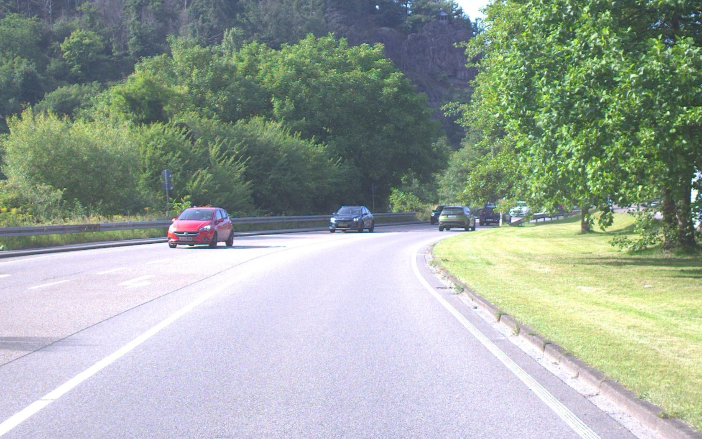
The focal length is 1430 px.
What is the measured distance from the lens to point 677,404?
10.1 metres

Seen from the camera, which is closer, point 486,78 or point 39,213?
point 486,78

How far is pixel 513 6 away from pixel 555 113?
39.7ft

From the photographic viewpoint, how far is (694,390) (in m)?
11.0

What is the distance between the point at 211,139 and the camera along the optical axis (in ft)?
256

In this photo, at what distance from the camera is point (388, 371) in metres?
13.3

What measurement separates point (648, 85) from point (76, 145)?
1729 inches

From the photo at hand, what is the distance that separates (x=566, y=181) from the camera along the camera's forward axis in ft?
85.8

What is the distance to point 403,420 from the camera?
33.9 feet

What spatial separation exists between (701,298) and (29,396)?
14.0 meters

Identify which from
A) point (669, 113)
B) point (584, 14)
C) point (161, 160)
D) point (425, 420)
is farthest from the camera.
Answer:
point (161, 160)

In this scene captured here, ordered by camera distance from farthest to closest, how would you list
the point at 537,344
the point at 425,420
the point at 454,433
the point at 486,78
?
the point at 486,78
the point at 537,344
the point at 425,420
the point at 454,433

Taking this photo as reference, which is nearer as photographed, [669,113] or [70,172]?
[669,113]

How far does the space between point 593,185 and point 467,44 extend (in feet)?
49.1

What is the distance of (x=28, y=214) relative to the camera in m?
49.7

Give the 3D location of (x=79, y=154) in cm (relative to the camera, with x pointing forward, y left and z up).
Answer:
(6525, 1236, 293)

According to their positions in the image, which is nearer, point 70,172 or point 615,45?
point 615,45

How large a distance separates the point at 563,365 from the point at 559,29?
1442 cm

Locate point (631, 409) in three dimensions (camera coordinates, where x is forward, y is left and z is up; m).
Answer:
(10.63, -2.08, -1.40)

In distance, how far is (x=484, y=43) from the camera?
36181 mm

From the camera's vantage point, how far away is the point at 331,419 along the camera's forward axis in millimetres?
10482

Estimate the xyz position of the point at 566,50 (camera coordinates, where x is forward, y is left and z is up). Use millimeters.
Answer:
(29183, -4399, 3423)

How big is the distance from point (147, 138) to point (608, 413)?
67.5 meters
